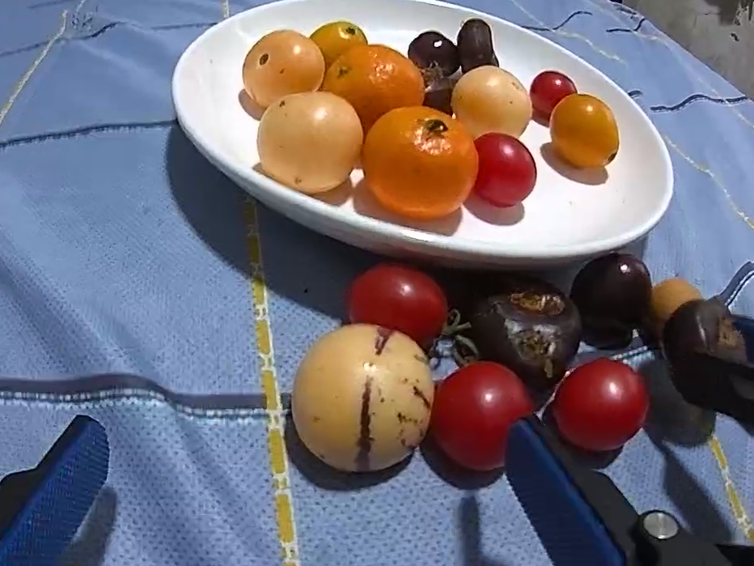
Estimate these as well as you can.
Q1. Which side should I shove the dark fruit at x=697, y=346 from, right or left, so it slides out of the frame across the closer side edge?
A: left
B: right
A1. A

Q2. Suppose a bug flipped the camera feed horizontally. Would the dark fruit at x=697, y=346 then show up to the right or left of the tomato at x=478, y=414?
A: left
B: right
A2. A

Q3. Would pushing the pale striped fruit at x=362, y=396 away from the tomato at x=478, y=414 send it rightward in this image?
A: yes
B: no
A3. B

